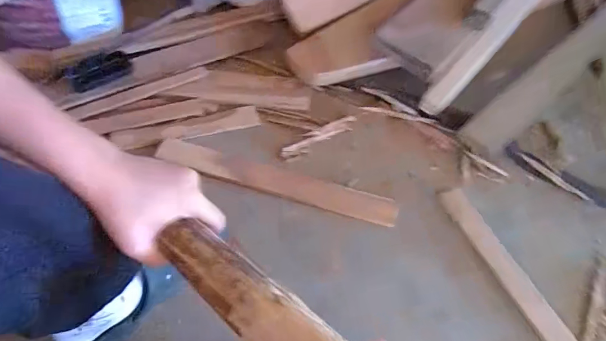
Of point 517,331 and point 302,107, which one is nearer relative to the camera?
point 517,331

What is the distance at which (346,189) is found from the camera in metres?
0.63

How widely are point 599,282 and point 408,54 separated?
1.508 ft

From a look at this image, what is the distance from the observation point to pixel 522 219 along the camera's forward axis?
605 millimetres

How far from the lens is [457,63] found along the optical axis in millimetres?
673

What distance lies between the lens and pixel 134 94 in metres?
0.70

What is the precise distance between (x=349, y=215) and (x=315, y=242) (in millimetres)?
71

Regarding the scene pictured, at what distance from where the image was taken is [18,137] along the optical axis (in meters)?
0.29

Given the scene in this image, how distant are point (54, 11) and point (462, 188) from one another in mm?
799

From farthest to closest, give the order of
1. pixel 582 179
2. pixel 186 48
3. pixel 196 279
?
pixel 186 48 → pixel 582 179 → pixel 196 279

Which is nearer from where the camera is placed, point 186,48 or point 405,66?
point 405,66

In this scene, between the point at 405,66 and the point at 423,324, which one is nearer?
the point at 423,324

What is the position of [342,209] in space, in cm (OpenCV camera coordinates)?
(6.4, 6.4, 61.7)

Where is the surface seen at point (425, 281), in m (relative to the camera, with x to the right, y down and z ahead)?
(0.187, 0.170, 0.576)

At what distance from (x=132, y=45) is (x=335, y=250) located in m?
0.55

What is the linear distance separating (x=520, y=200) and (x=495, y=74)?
0.830 feet

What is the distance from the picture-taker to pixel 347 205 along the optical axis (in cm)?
61.9

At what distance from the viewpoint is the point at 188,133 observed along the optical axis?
0.68m

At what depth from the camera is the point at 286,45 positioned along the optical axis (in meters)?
0.73

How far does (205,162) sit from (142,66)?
0.26m

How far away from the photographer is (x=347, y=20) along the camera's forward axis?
0.75 meters

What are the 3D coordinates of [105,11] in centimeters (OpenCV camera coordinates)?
(-39.0, -31.4, 74.5)

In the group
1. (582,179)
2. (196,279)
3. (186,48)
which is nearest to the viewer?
(196,279)
